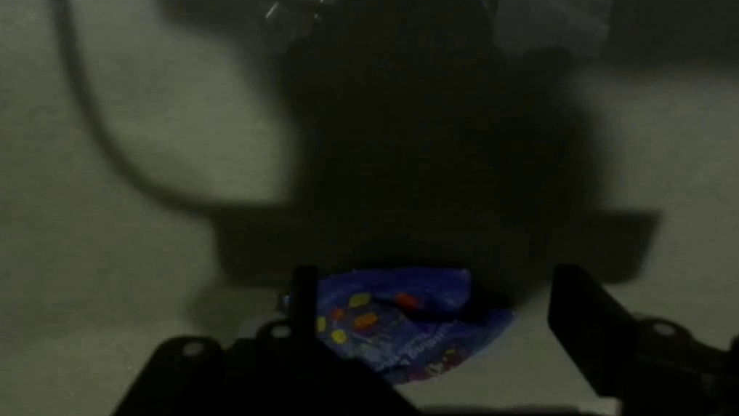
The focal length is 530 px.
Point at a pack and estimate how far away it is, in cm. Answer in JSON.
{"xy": [406, 327], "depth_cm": 18.2}
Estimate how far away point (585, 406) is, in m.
0.231
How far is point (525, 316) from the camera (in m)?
0.204
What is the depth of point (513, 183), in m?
0.173
